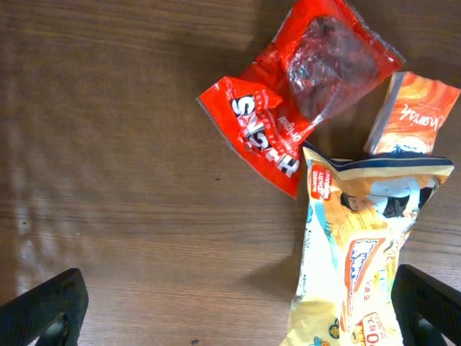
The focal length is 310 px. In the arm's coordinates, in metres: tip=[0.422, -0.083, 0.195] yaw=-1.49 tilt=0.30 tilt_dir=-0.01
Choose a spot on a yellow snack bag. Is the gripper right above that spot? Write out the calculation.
Yellow snack bag: pixel (370, 193)
Where the gripper would land: (235, 175)
Error right in the picture ≈ 0.106 m
Error up in the picture ≈ -0.004 m
Picture right, in the arm's axes = (cos(yaw), sin(yaw)) = (cos(-1.49), sin(-1.49)) = (0.081, -0.997)
Picture up, in the arm's axes = (-sin(yaw), cos(yaw)) = (0.997, 0.081)
Move = error right * picture right + error up * picture up = 0.106 * (0.081, -0.997) + (-0.004) * (0.997, 0.081) = (0.005, -0.106) m
Target = tip + move = (0.422, -0.083) + (0.005, -0.106) = (0.427, -0.189) m
Distance to move = sqrt(0.005^2 + (-0.106)^2) = 0.106 m
Lined up (within 0.02 m)? 0.106 >= 0.02, so no
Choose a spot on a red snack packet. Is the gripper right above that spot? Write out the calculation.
Red snack packet: pixel (327, 61)
Where the gripper would land: (235, 175)
Error right in the picture ≈ 0.070 m
Error up in the picture ≈ 0.099 m
Picture right, in the arm's axes = (cos(yaw), sin(yaw)) = (cos(-1.49), sin(-1.49)) = (0.081, -0.997)
Picture up, in the arm's axes = (-sin(yaw), cos(yaw)) = (0.997, 0.081)
Move = error right * picture right + error up * picture up = 0.070 * (0.081, -0.997) + 0.099 * (0.997, 0.081) = (0.104, -0.062) m
Target = tip + move = (0.422, -0.083) + (0.104, -0.062) = (0.526, -0.145) m
Distance to move = sqrt(0.104^2 + (-0.062)^2) = 0.121 m
Lined up (within 0.02 m)? 0.121 >= 0.02, so no
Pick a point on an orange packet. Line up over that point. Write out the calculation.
Orange packet: pixel (421, 99)
Where the gripper would land: (235, 175)
Error right in the picture ≈ 0.152 m
Error up in the picture ≈ 0.071 m
Picture right, in the arm's axes = (cos(yaw), sin(yaw)) = (cos(-1.49), sin(-1.49)) = (0.081, -0.997)
Picture up, in the arm's axes = (-sin(yaw), cos(yaw)) = (0.997, 0.081)
Move = error right * picture right + error up * picture up = 0.152 * (0.081, -0.997) + 0.071 * (0.997, 0.081) = (0.083, -0.146) m
Target = tip + move = (0.422, -0.083) + (0.083, -0.146) = (0.505, -0.229) m
Distance to move = sqrt(0.083^2 + (-0.146)^2) = 0.168 m
Lined up before moving (within 0.02 m)? 0.168 >= 0.02, so no
